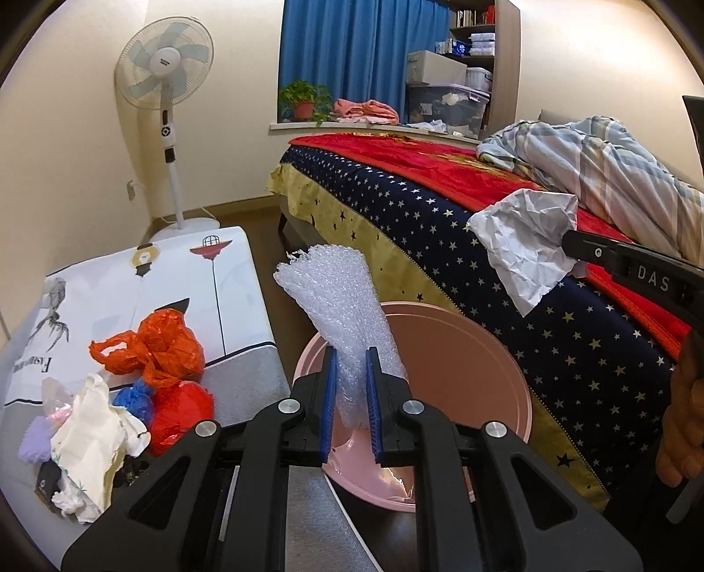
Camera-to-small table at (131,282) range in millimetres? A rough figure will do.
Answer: 338 millimeters
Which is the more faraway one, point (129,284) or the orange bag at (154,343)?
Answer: point (129,284)
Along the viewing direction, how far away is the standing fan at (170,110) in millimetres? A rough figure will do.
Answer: 793 millimeters
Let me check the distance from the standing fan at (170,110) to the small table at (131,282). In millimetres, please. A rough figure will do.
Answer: 993 millimeters
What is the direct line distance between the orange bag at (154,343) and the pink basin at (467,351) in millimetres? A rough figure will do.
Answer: 363 millimeters
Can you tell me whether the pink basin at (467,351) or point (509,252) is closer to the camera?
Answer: point (509,252)
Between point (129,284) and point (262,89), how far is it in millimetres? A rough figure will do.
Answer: 1305 millimeters
